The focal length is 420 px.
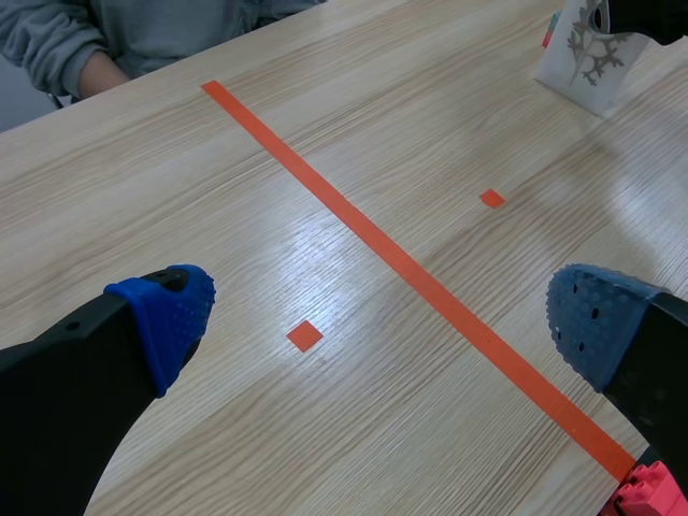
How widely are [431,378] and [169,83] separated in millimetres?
443

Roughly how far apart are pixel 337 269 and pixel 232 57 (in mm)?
341

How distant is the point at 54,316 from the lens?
328mm

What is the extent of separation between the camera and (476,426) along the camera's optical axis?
11.13 inches

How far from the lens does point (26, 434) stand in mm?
59

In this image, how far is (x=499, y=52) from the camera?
1.740ft

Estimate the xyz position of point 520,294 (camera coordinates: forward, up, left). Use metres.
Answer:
(0.339, -0.022, -0.139)

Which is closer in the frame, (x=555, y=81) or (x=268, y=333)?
(x=268, y=333)

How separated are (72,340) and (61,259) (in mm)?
353

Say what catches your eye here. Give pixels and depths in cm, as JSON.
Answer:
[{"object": "red brick", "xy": [648, 492], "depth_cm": 23.6}]

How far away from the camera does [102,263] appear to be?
35.4 centimetres

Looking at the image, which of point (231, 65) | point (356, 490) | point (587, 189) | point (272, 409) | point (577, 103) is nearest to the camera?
point (356, 490)

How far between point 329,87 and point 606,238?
33.2cm

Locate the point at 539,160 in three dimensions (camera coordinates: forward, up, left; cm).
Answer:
(42.3, 10.7, -19.3)

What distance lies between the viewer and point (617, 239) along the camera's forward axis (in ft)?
1.211

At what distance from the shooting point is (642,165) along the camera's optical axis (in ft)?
1.378

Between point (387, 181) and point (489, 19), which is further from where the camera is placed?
point (489, 19)

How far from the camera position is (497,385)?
0.298 m
